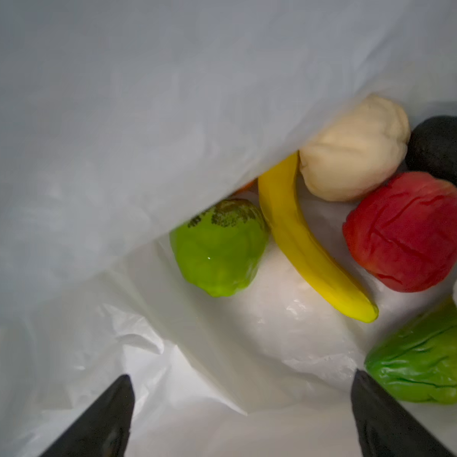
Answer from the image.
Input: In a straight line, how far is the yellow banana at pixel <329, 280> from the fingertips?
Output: 12.2 cm
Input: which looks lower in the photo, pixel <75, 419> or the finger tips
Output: pixel <75, 419>
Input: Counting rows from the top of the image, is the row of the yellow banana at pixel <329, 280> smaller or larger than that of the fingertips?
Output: smaller
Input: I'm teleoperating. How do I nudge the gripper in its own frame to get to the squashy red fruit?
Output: right: 9.7 cm; up: 2.5 cm; forward: 6.9 cm
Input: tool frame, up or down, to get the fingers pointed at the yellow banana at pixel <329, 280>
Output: down
